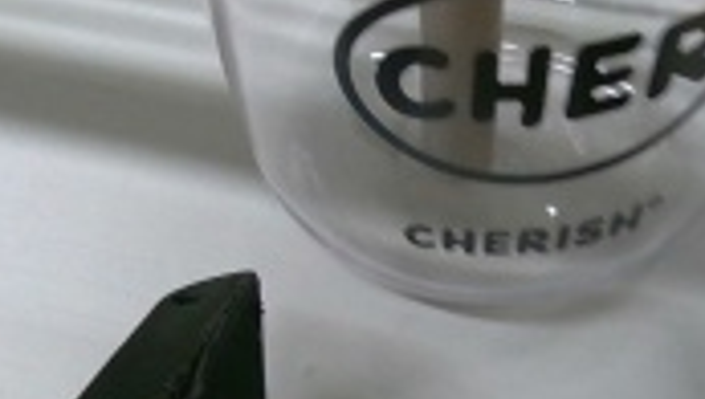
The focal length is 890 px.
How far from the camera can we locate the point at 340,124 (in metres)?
0.096

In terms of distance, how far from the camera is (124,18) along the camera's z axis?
17.6 cm

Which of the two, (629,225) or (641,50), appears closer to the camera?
(641,50)

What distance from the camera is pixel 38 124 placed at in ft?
0.527

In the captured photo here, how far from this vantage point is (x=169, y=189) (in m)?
0.147

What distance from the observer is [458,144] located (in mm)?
90

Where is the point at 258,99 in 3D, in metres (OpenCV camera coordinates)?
(-0.011, -0.011, 0.106)

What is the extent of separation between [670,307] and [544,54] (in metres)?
0.058

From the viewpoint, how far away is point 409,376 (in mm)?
120

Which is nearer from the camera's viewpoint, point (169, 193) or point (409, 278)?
point (409, 278)

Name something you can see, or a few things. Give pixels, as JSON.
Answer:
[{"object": "clear glass", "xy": [495, 50]}]

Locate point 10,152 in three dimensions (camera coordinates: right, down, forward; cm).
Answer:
(-5.7, -0.7, 15.7)

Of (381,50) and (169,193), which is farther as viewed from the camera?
(169,193)

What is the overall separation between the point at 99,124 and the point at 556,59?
9.9cm

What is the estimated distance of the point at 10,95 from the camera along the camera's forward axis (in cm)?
16.6

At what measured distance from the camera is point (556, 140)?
0.088 metres

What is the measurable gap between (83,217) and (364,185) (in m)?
0.062

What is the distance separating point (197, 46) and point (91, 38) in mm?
21
